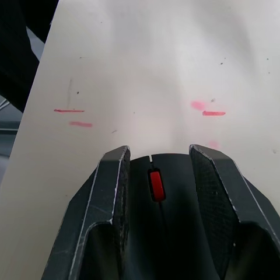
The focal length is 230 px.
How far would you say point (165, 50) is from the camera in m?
0.17

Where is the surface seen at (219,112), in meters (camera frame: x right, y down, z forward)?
(0.050, -0.018, 0.144)

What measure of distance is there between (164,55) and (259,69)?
6.7 cm

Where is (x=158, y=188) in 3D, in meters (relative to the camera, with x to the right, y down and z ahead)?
(0.008, 0.022, 0.102)

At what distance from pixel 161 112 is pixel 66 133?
62 millimetres

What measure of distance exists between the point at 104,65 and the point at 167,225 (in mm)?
124

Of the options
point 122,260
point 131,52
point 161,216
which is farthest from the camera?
point 131,52

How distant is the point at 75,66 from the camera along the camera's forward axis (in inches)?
6.72

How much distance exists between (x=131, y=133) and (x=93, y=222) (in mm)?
88

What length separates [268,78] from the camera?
0.501ft

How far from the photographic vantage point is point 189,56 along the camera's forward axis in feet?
0.55

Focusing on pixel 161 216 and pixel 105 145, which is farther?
pixel 105 145

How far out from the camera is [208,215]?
0.254 ft

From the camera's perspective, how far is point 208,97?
14.9cm

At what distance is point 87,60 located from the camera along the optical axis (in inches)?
6.79

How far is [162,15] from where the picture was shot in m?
0.19

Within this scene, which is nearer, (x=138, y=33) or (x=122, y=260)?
(x=122, y=260)
